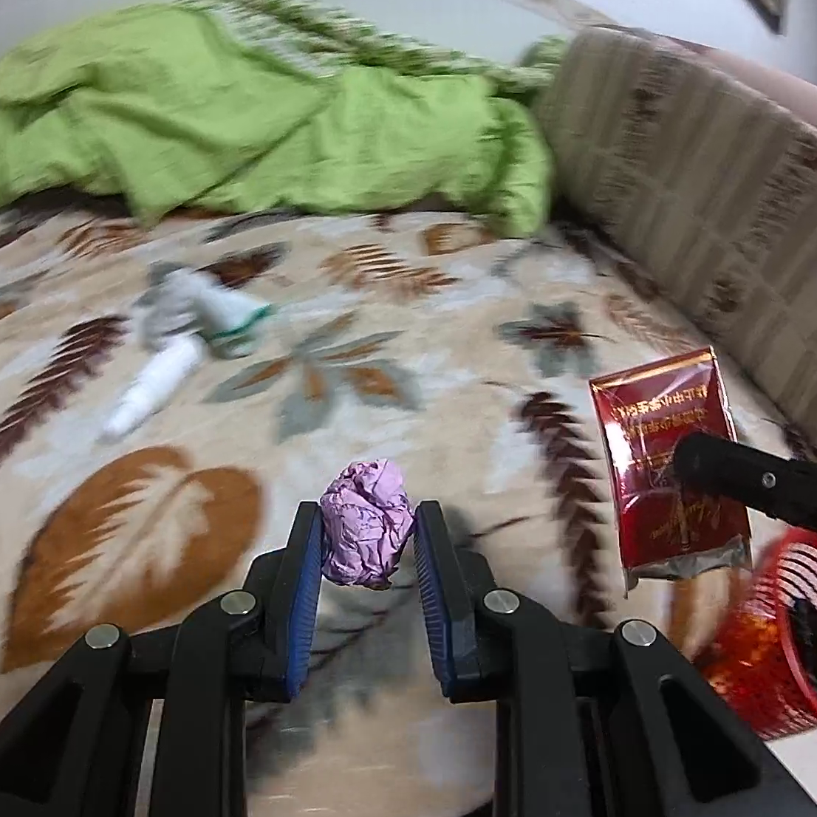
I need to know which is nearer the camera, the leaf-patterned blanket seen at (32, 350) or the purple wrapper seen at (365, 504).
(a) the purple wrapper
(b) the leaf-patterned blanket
a
